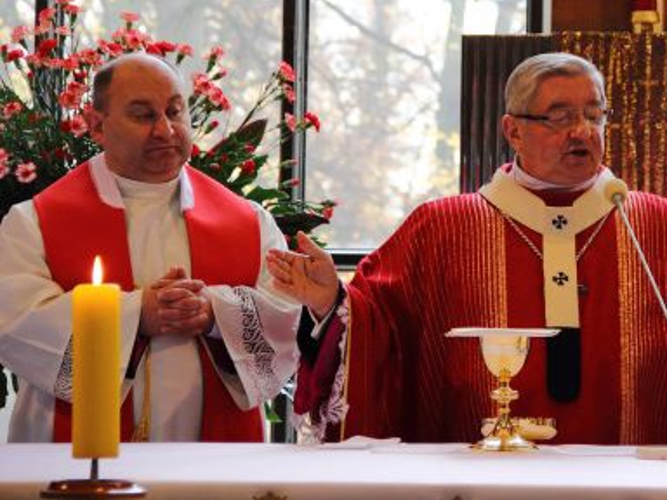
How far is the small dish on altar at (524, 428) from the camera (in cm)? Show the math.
Endpoints: (481, 427), (557, 431)
True size ≈ 18.1 cm
Size in pixels = √((557 − 481)² + (431 − 427)²) = 76 px
Focal length ≈ 3100 px
Depth = focal length × true size ÷ size in pixels = 3100 × 18.1 ÷ 76 = 738.3 cm
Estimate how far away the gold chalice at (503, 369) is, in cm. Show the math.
Endpoints: (502, 327), (502, 451)
True size ≈ 28.4 cm
Size in pixels = 451 − 327 = 124 px
Depth = focal length × true size ÷ size in pixels = 3100 × 28.4 ÷ 124 = 710.0 cm
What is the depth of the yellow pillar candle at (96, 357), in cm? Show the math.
Endpoints: (97, 257), (97, 459)
True size ≈ 27.5 cm
Size in pixels = 459 − 257 = 202 px
Depth = focal length × true size ÷ size in pixels = 3100 × 27.5 ÷ 202 = 422.0 cm
